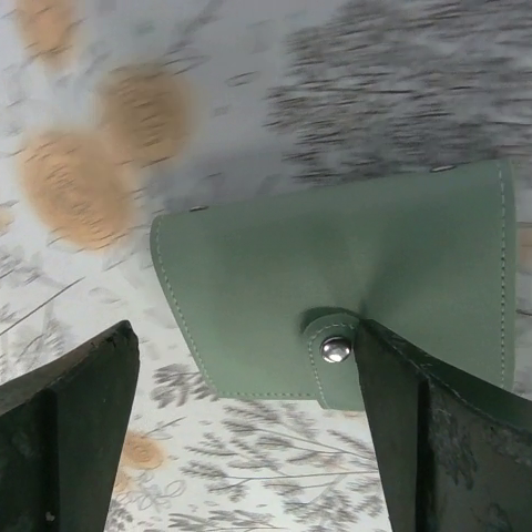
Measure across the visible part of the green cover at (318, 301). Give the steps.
Real span ≈ 10.6 cm
Edges: (179, 323), (514, 272)
Apparent span = √((514 - 179)² + (323 - 272)²) = 339 px
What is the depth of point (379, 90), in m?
0.12
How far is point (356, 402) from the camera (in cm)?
16.6
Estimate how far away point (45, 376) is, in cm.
9.8
